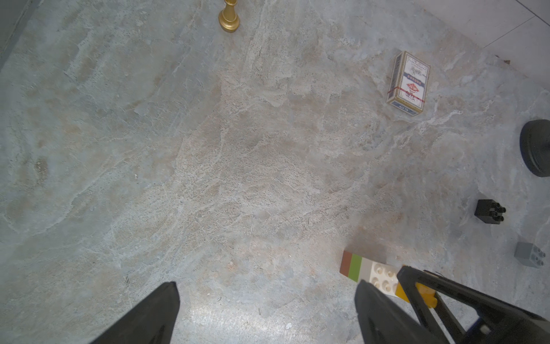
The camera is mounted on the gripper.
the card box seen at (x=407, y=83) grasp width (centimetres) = 6.3
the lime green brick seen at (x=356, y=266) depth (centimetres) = 25.0
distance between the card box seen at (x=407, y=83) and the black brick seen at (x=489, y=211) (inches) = 10.1
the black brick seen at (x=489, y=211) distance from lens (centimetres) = 33.3
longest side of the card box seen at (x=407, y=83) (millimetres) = 90
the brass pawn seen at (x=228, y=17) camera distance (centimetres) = 26.0
